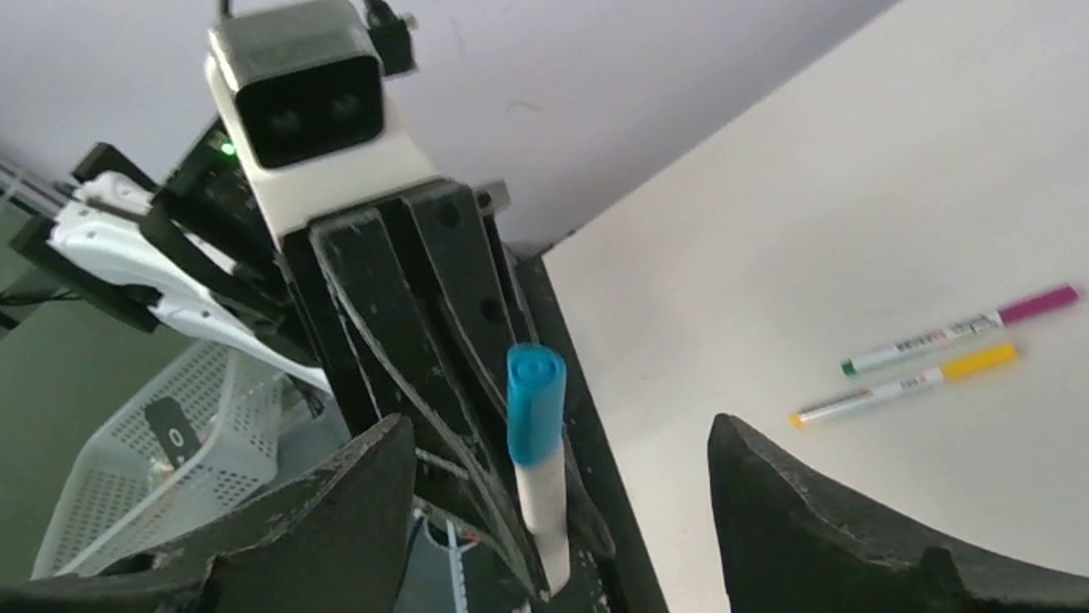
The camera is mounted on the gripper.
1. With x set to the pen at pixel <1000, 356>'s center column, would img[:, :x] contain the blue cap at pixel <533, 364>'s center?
yes
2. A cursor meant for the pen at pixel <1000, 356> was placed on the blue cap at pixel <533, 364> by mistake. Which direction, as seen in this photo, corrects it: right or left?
right
